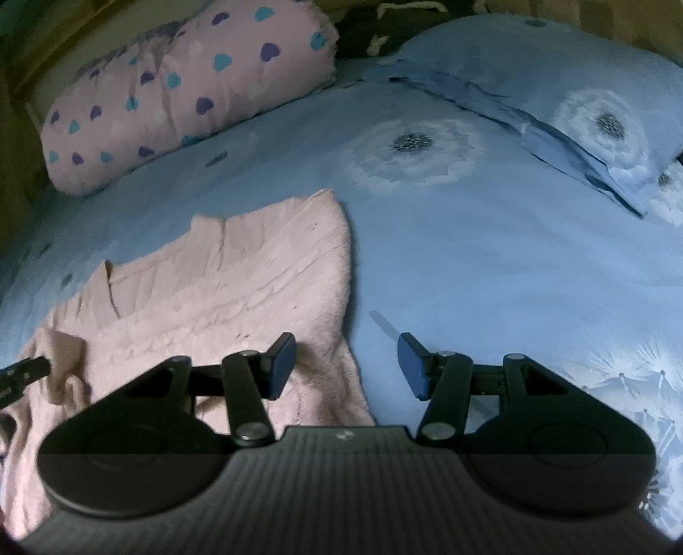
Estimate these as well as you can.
Find the real distance, not the image one, between point x=326, y=86 and point x=253, y=51. Report lengths in cm. Round it. Leave out the unit. Answer: 21
How much distance separates the camera from point x=433, y=16? Report lengths in cm. Round it. Leave out the unit. Answer: 74
depth check: point x=371, y=306 vs point x=133, y=134, which is farther Answer: point x=133, y=134
Estimate the camera's range to point x=601, y=258. Report lengths in cm. Round it. Leave out the unit. Answer: 18
How far off is point x=326, y=86 from whoever took this picture? Report lengths in cm. Round it. Leave out the unit. Answer: 67
Say the depth of point x=253, y=51. Report lengths in cm. Round it. Leave out the unit. Answer: 52
